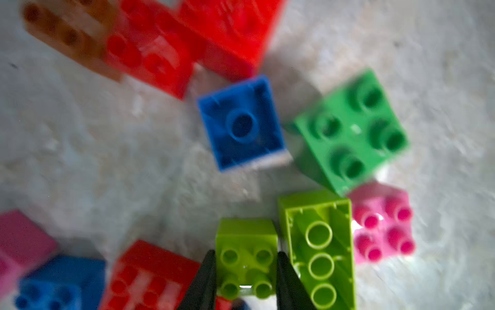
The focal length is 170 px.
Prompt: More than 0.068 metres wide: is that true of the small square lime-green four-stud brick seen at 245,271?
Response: no

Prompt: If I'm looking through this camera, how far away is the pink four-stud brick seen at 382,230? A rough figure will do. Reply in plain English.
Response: Somewhere near 0.09 metres.

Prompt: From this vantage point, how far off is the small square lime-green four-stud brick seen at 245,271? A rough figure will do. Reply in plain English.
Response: Roughly 0.09 metres.

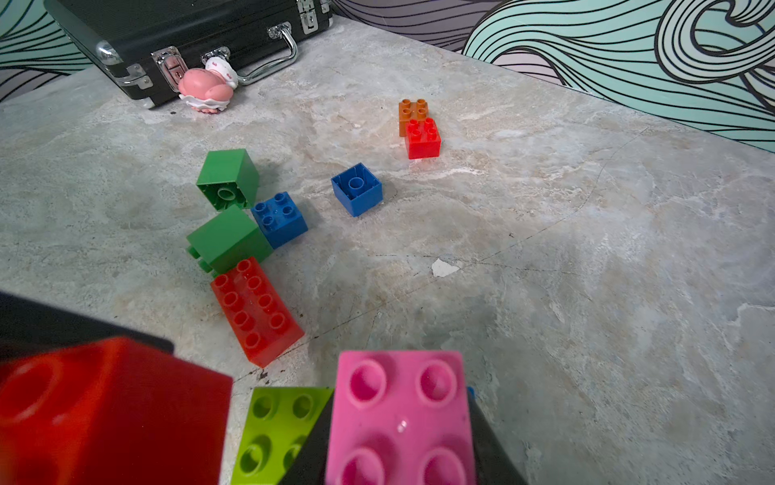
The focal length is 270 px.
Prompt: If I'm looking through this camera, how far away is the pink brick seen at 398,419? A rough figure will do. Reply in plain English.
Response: Somewhere near 0.06 metres.

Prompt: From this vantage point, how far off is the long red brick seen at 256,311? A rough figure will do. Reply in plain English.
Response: Roughly 0.18 metres.

